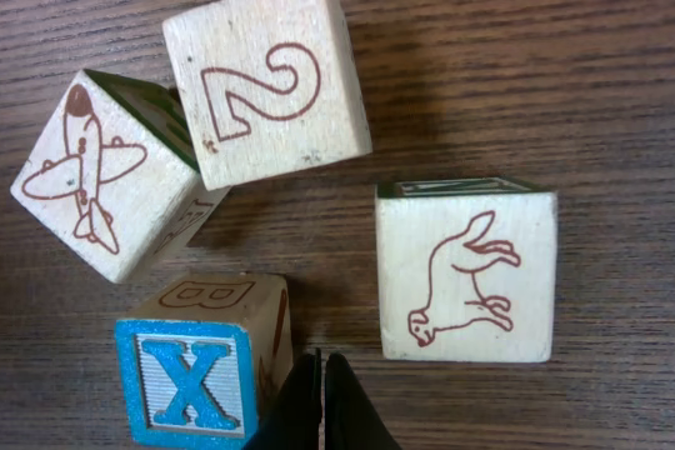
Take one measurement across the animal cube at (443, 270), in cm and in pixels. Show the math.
Actual span ≈ 2.9 cm
Edge pixels: (379, 270), (554, 270)
Span in pixels = 554 − 379 = 175 px
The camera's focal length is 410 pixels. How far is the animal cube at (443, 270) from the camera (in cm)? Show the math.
Depth = focal length × actual span / span in pixels = 410 × 2.9 / 175 = 6.8 cm
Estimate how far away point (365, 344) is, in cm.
10.7
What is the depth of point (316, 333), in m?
0.108
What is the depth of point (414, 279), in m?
0.070
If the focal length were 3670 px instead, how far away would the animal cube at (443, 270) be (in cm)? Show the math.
Depth = focal length × actual span / span in pixels = 3670 × 2.9 / 175 = 60.8 cm
